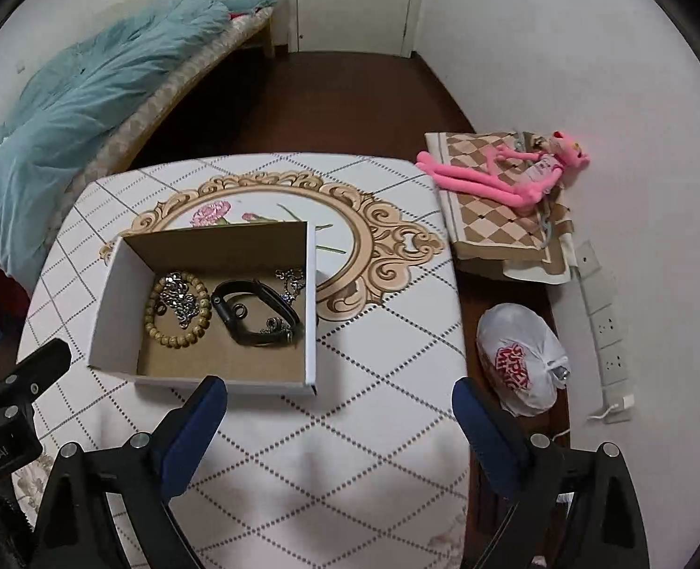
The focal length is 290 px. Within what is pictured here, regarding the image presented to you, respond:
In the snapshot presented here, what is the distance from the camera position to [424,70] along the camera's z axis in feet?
5.165

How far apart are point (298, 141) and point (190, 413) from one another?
118.5cm

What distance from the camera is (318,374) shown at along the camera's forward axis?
23.1 centimetres

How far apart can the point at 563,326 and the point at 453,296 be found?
621mm

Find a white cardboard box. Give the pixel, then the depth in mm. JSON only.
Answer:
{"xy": [107, 308], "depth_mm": 177}

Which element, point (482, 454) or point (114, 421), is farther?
point (114, 421)

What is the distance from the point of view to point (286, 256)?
249mm

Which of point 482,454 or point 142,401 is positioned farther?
point 142,401

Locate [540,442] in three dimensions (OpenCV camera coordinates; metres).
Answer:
(0.059, 0.047, 0.064)

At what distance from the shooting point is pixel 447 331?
25.7 centimetres

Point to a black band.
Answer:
[247,287]

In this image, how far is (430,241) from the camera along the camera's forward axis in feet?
0.990

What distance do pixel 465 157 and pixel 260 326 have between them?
0.762 metres

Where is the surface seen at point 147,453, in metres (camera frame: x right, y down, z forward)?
(-0.056, 0.047, 0.056)

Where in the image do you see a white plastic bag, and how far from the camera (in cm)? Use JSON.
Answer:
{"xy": [519, 360], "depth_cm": 51.5}

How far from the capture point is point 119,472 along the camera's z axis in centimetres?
4.5

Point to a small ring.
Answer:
(239, 312)

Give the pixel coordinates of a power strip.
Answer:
(608, 336)

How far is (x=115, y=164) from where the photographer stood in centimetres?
42.1

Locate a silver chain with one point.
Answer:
(180, 299)

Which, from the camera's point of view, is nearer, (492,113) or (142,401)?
(142,401)

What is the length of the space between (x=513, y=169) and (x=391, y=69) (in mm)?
1434

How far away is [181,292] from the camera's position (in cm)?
24.6
